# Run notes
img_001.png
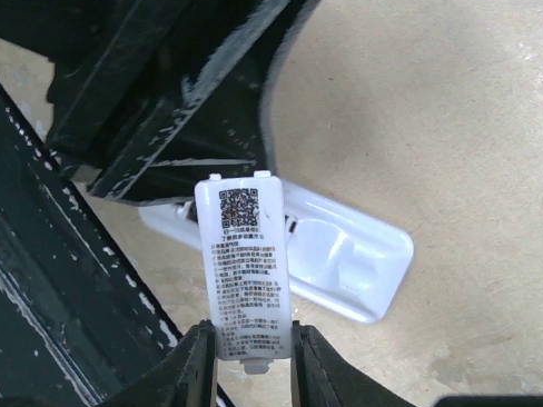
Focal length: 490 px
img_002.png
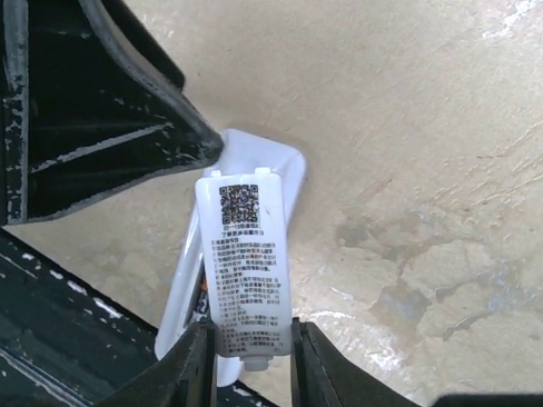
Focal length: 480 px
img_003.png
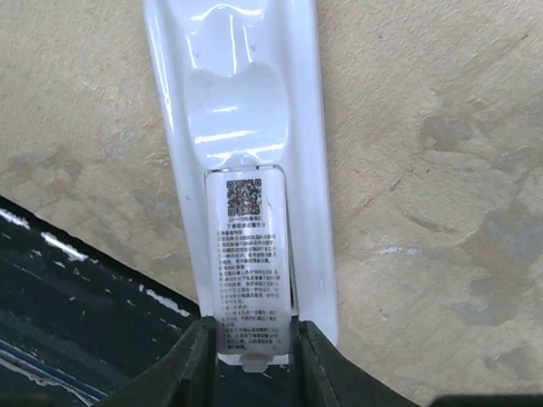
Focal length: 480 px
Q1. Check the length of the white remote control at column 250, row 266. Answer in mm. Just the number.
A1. 59

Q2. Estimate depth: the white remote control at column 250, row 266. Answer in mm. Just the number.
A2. 141

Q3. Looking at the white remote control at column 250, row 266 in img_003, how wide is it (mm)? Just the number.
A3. 23

